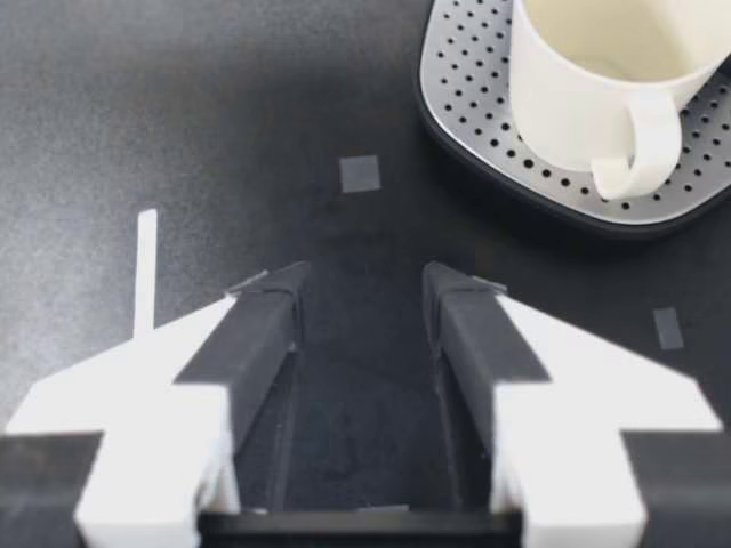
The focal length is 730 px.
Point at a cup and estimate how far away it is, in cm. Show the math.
Pixel: (615, 62)
Opposite edges: (511, 99), (689, 99)
Size in the image = 689 - 511 = 178 px
Physical size: about 7.2 cm
Depth = focal length * physical size / size in the image = 730 * 7.2 / 178 = 29.5 cm
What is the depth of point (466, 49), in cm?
34.1
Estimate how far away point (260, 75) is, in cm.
38.5
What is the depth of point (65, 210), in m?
0.368
